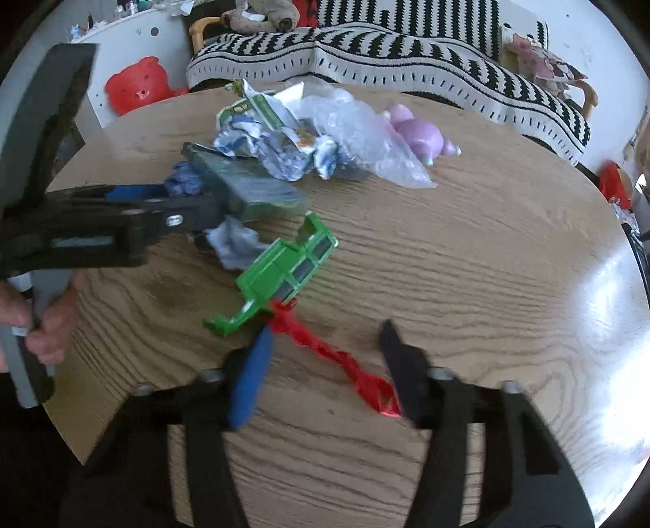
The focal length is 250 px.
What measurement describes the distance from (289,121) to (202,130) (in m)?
0.178

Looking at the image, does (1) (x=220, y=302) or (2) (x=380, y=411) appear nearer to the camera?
(2) (x=380, y=411)

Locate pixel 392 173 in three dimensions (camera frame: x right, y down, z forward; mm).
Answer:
(44, -62, 155)

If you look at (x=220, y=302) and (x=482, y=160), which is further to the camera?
(x=482, y=160)

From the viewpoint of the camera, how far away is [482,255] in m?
0.147

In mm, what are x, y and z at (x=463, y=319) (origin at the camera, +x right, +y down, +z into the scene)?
(78, 31, 124)

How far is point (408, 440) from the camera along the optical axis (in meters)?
0.093

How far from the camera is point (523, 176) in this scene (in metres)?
0.200

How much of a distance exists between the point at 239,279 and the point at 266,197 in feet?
0.163

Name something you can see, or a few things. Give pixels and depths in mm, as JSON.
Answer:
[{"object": "twisted red wrapper", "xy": [325, 353], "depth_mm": 110}, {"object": "blue wrapper", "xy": [185, 183], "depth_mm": 132}, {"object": "purple toy", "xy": [419, 136], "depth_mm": 168}]

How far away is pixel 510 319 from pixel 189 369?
0.625 ft

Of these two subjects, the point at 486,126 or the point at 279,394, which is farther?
the point at 486,126

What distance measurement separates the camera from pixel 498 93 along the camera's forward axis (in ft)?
1.629

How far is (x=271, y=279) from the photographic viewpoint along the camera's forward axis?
10.6 cm

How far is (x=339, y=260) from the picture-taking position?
0.146 meters

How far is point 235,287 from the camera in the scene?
0.137 metres

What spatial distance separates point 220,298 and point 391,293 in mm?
97

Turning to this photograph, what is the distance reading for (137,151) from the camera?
0.792ft
